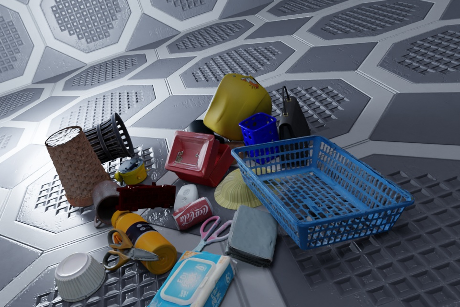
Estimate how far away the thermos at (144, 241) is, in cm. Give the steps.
Edge pixels: (111, 219), (177, 260)
True size across the view: about 18.5 cm
Size in pixels = sqrt((177 - 111)^2 + (260 - 219)^2) = 78 px
Focal length: about 440 px
Depth = focal length * true size / size in pixels = 440 * 18.5 / 78 = 104.4 cm
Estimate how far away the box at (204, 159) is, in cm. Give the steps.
Edge pixels: (172, 145), (231, 165)
True size across the view: about 18.0 cm
Size in pixels = sqrt((231 - 172)^2 + (165 - 145)^2) = 62 px
Depth = focal length * true size / size in pixels = 440 * 18.0 / 62 = 127.7 cm
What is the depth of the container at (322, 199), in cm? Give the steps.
Edge pixels: (245, 146), (375, 234)
True size across the view: about 35.0 cm
Size in pixels = sqrt((375 - 245)^2 + (234 - 146)^2) = 157 px
Depth = focal length * true size / size in pixels = 440 * 35.0 / 157 = 98.1 cm
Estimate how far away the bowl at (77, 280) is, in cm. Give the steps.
Edge pixels: (54, 277), (105, 277)
True size across the view: about 11.7 cm
Size in pixels = 105 - 54 = 51 px
Depth = focal length * true size / size in pixels = 440 * 11.7 / 51 = 100.9 cm
